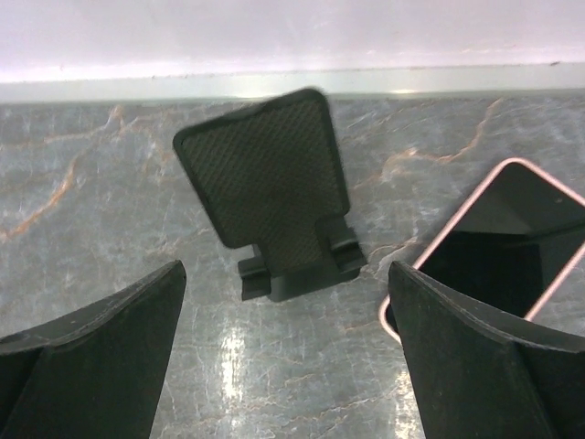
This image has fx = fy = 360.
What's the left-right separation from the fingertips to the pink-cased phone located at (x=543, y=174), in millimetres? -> 176 to the right
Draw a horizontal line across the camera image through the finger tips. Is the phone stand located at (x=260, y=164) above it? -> yes
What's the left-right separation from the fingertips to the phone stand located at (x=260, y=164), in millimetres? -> 11 to the left
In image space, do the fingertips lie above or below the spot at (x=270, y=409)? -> above
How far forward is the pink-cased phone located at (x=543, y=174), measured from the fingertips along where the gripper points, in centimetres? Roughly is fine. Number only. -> 10
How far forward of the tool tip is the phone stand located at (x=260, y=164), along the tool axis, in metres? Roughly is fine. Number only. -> 0.04
